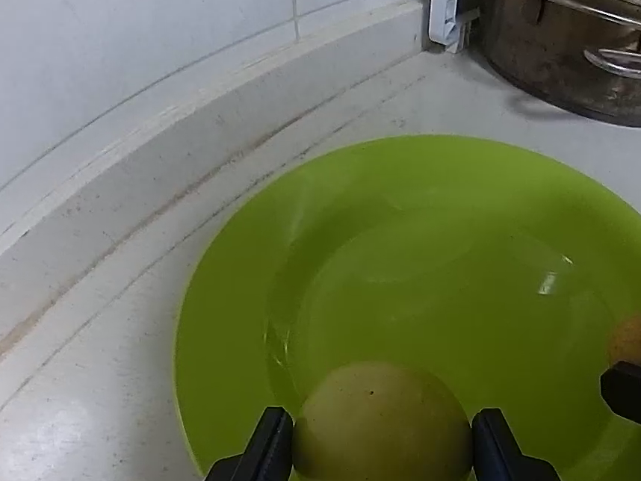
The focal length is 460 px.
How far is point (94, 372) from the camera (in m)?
0.171
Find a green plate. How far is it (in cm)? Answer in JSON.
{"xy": [476, 261], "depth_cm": 20.4}
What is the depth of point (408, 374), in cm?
11.4
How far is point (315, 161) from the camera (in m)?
0.217
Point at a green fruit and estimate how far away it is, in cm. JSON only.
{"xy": [380, 443], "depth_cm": 10.1}
